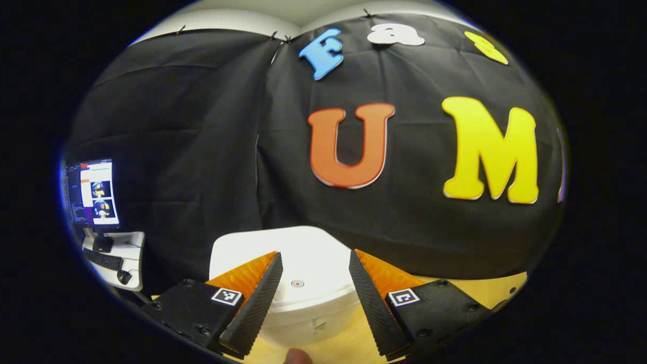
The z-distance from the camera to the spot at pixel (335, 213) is 0.547 metres.
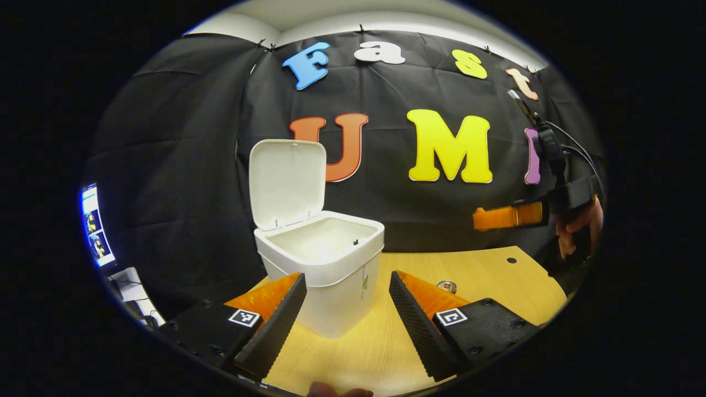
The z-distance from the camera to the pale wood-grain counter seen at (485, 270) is 0.481 metres.
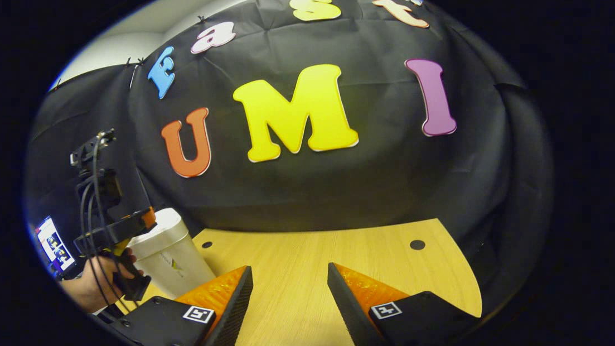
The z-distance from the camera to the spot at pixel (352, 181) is 0.550 metres.
